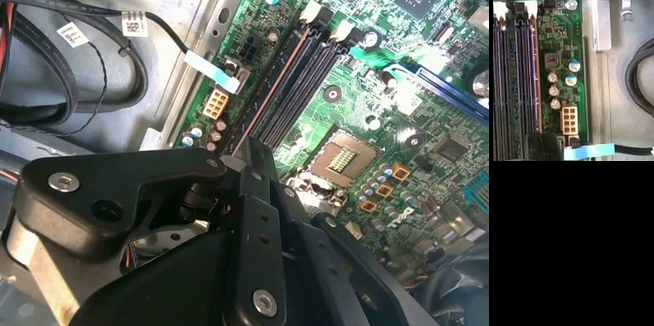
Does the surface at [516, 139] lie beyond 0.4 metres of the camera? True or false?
false
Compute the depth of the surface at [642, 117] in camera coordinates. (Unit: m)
0.253 metres
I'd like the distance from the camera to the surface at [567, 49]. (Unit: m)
0.225 metres
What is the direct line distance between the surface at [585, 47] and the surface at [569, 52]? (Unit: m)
0.017 metres
